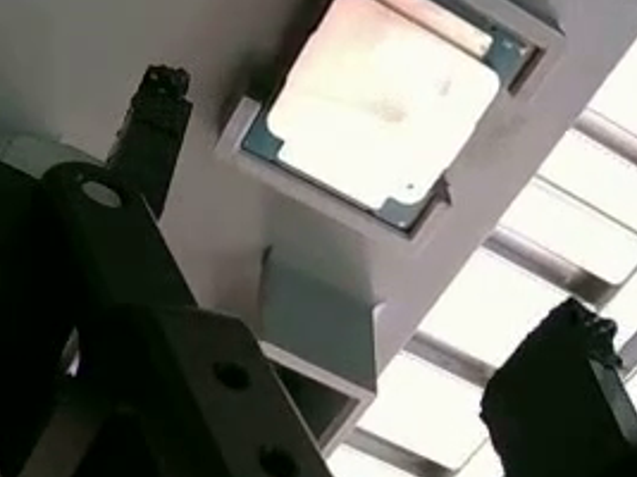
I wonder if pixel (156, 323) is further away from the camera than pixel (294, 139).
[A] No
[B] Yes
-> A
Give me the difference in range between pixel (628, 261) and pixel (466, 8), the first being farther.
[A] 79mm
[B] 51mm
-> B
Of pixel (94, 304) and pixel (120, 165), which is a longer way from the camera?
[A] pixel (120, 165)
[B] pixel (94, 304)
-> A
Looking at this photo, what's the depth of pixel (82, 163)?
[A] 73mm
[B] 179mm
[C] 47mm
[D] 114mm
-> D
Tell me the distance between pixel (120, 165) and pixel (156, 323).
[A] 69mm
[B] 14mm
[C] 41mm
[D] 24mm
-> C
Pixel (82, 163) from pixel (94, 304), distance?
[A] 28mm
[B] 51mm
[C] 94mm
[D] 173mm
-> A
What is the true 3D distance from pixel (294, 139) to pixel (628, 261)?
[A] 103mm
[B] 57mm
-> A
